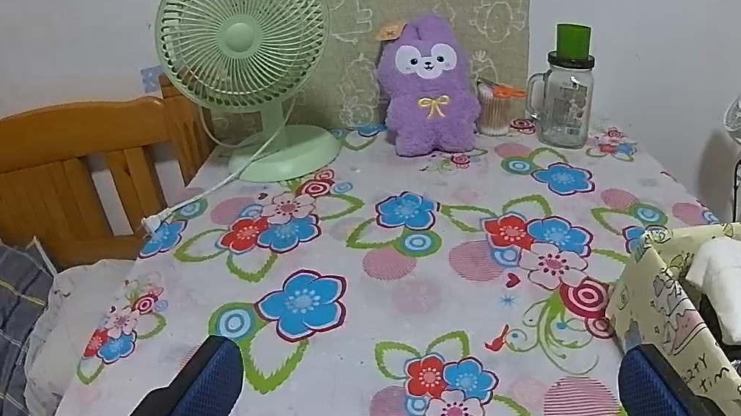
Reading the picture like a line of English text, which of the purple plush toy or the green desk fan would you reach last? the purple plush toy
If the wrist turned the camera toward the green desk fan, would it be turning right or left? left
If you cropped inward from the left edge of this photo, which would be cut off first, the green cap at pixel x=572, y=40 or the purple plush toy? the purple plush toy
